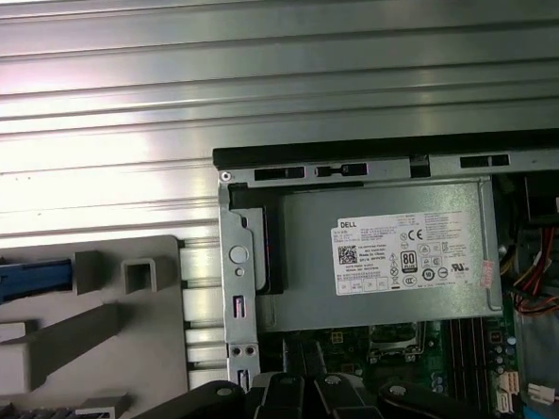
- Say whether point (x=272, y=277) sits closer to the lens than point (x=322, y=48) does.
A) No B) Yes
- B
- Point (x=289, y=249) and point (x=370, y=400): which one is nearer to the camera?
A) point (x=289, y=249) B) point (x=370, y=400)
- B
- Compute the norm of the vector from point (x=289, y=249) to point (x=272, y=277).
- 2.0 centimeters.
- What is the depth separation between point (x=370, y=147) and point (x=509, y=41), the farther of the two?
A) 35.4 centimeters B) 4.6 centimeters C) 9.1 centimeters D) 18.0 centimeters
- D
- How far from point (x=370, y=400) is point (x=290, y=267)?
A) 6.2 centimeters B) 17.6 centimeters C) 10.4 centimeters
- C
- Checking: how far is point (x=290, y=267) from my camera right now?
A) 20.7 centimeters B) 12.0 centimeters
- A
